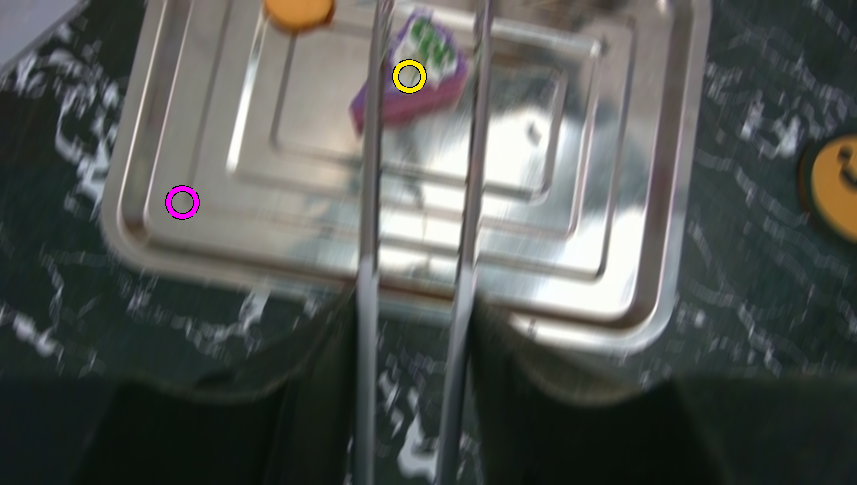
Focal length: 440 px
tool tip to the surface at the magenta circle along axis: 108 mm.
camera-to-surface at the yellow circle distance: 242 mm.
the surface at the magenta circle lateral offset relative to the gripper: Left 143 mm.
